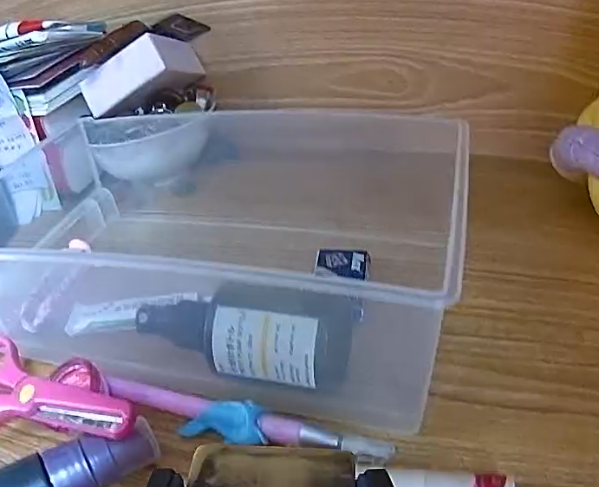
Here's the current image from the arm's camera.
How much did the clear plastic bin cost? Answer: I can't tell the bin's price from this picture.
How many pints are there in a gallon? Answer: Eight pints.
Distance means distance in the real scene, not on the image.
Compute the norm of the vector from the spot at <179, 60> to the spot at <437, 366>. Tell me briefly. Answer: Just about 294 mm.
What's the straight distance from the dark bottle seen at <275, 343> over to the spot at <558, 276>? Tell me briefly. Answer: About 178 mm, straight-line.
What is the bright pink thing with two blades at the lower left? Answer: A pair of scissors.
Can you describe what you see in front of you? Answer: I see a clear plastic bin holding a dark bottle and a few small items on a wooden surface, with pink scissors, pens and a stack of papers and other things around it.
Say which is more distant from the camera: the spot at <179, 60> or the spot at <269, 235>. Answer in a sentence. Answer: The spot at <179, 60> is deeper.
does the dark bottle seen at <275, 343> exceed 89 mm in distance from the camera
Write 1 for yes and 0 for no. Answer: 1
